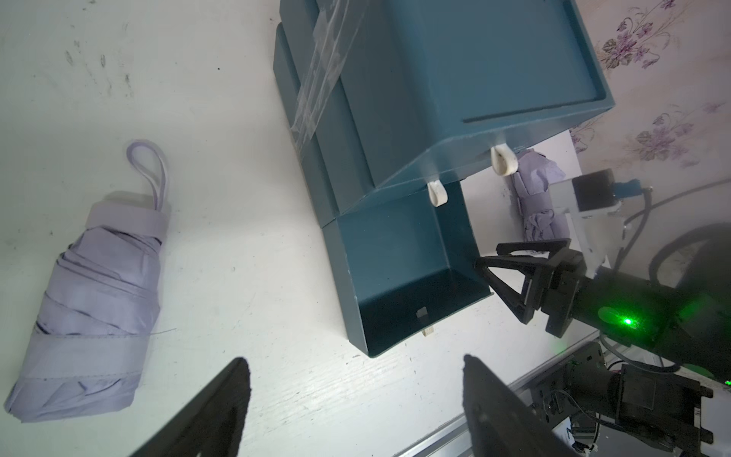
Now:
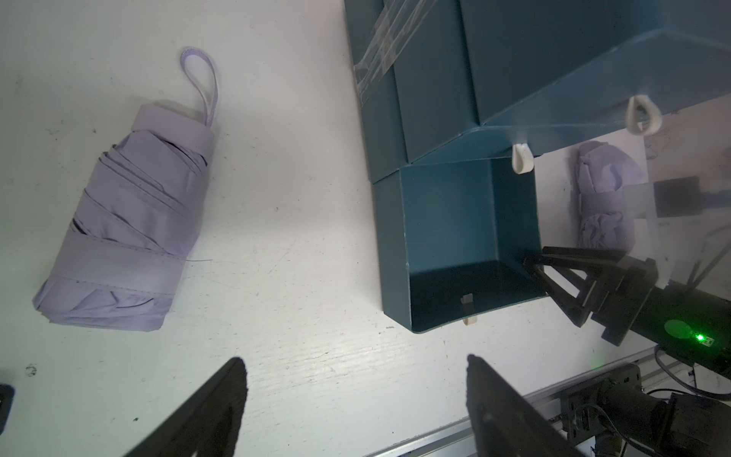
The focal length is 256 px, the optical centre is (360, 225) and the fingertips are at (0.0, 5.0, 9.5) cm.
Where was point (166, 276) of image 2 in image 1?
[131, 355]
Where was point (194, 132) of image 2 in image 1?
[145, 218]
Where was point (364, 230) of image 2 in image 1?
[320, 271]
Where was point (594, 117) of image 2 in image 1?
[475, 160]
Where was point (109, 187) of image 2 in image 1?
[68, 287]
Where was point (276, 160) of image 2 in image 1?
[228, 224]
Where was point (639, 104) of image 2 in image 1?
[498, 152]
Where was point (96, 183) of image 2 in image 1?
[55, 285]
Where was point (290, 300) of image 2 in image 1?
[256, 350]
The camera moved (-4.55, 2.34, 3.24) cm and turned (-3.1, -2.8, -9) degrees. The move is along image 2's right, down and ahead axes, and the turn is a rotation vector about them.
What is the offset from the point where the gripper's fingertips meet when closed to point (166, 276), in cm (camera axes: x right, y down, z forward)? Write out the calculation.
Match in image 1: (131, 355)
Lens distortion: small
Without the rotation = (131, 355) rotated by (3.1, 2.8, 9) degrees = (142, 299)
Shift in x = 142 - 166 = -24 px
Pixels from centre = 142 - 360 = -218 px
Depth = (focal length * move right - pixels from centre * move ahead) / shift = (256 * (-4.55) - (-218) * 3.24) / (-24) = (-1164.8 - (-706.32)) / (-24) = -458.48 / (-24) = 19.1 cm
Right of the camera: about -14.6 cm
Down from the camera: about 3.5 cm
From the fingertips = (right, down, depth) - fingertips = (-14.6, 3.5, 19.1) - (0.0, 5.0, 9.5) = (-14.6, -1.5, 9.6) cm
If I closed now, would that point be between the fingertips? no
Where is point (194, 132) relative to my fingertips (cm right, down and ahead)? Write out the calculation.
Match in image 1: (145, 218)
Lens distortion: small, but non-square pixels can throw off triangulation
Depth: about 21.3 cm
Right of the camera: about -13.8 cm
Down from the camera: about -7.3 cm
From the fingertips = (right, down, depth) - fingertips = (-13.8, -7.3, 21.3) - (0.0, 5.0, 9.5) = (-13.8, -12.3, 11.8) cm
If I closed now, would that point be between the fingertips? no
